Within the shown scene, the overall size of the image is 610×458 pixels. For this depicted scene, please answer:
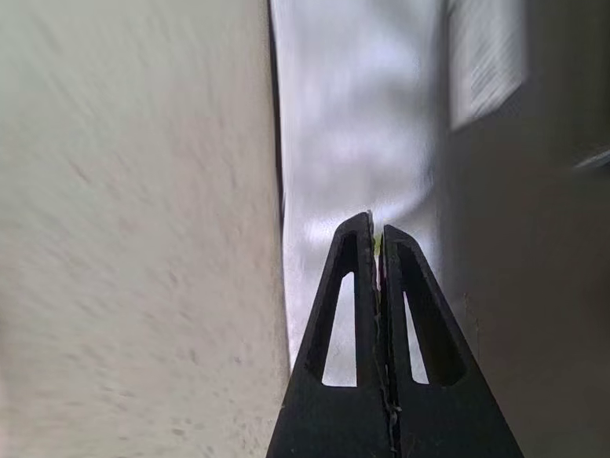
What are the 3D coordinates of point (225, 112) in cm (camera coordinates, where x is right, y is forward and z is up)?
(-3.9, 26.3, 5.8)

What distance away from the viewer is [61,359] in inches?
8.76

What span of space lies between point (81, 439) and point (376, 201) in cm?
17.9

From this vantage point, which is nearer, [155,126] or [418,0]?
[155,126]

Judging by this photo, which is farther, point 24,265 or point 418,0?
point 418,0

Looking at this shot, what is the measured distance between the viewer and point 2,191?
8.78 inches

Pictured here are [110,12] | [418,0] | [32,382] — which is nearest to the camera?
[32,382]

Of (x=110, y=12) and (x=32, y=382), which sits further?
(x=110, y=12)

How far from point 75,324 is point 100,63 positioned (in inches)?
4.71

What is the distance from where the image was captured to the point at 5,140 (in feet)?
0.74

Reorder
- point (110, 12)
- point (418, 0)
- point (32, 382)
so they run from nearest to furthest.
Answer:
point (32, 382)
point (110, 12)
point (418, 0)

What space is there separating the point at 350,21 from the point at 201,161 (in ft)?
0.36

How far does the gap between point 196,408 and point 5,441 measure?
0.08 m

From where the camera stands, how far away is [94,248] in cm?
23.3

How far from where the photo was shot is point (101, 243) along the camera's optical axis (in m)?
0.23

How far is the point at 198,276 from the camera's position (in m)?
0.25

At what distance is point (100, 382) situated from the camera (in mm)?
227

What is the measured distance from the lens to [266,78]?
27.3 centimetres

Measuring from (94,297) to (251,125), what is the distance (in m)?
0.11

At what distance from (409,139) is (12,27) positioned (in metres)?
0.19

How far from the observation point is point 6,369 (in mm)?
214

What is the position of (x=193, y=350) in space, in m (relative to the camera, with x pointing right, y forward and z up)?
(-0.052, 0.243, -0.058)

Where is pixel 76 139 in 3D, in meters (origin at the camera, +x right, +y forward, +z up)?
(-0.102, 0.236, 0.040)
